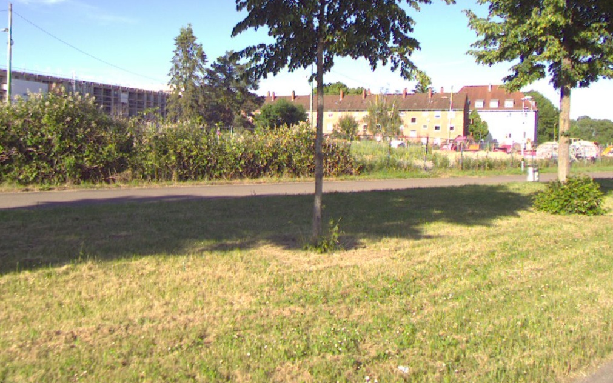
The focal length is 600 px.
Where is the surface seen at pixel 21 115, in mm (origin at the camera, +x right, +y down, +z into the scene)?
(-7957, -2011, 15754)

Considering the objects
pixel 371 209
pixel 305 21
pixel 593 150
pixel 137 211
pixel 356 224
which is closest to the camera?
pixel 305 21

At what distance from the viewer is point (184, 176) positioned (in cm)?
1978

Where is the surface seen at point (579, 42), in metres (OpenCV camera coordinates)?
(6.94, -3.74, 16.63)

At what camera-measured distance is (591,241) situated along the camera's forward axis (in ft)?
34.8

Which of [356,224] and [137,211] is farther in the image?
[356,224]

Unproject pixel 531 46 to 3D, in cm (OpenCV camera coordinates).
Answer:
(648, -414, 1870)

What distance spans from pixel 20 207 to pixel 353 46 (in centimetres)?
675

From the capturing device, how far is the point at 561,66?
56.8 feet

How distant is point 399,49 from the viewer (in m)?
9.65

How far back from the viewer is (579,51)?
16648 millimetres

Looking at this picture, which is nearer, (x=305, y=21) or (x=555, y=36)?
(x=305, y=21)

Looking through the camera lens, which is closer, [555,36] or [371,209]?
[371,209]

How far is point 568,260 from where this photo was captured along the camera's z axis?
8.51m

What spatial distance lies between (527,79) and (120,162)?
12.0 meters

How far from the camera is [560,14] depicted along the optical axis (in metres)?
15.1

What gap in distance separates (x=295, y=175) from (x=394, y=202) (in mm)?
7865

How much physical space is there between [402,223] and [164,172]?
9.34m

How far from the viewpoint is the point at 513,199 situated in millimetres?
18241

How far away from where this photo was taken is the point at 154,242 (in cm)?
859

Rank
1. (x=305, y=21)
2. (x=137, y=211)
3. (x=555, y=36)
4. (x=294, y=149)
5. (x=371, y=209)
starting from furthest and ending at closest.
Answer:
(x=294, y=149), (x=555, y=36), (x=371, y=209), (x=137, y=211), (x=305, y=21)

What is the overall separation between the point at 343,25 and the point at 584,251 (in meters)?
4.55

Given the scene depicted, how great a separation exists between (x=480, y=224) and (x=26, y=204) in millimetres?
9298
